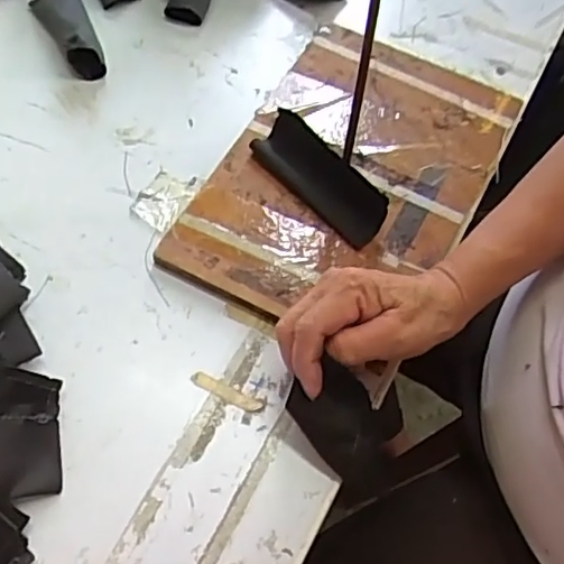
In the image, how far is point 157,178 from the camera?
51.4 centimetres

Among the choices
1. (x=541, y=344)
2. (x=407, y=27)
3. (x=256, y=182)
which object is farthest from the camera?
(x=407, y=27)

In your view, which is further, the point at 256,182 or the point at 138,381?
the point at 256,182

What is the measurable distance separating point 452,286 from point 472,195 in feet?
0.43

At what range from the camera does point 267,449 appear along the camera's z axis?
40.9 centimetres

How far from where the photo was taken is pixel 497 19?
0.64 metres

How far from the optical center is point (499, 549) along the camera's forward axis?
439mm

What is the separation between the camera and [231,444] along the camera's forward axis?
410 mm

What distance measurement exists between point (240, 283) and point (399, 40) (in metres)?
0.28

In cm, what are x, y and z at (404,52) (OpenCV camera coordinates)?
(10.0, -18.8, 57.9)

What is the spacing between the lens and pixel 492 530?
453 mm

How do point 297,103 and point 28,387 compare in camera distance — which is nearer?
point 28,387

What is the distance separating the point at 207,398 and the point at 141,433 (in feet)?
0.16

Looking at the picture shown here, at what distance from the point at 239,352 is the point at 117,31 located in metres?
0.32

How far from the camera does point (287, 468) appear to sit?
0.40 m

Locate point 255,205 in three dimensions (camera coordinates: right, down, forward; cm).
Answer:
(-2.0, -5.5, 49.2)

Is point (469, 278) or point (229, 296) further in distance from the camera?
point (229, 296)

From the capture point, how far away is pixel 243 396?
1.405 ft

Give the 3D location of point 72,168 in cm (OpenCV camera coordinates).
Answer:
(-16.3, -8.8, 52.1)

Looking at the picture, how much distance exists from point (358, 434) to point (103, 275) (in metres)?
0.21

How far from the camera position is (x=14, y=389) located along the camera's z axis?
38.9 cm

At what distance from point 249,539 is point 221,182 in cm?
25.7

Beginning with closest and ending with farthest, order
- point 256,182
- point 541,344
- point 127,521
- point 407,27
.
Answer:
1. point 127,521
2. point 541,344
3. point 256,182
4. point 407,27
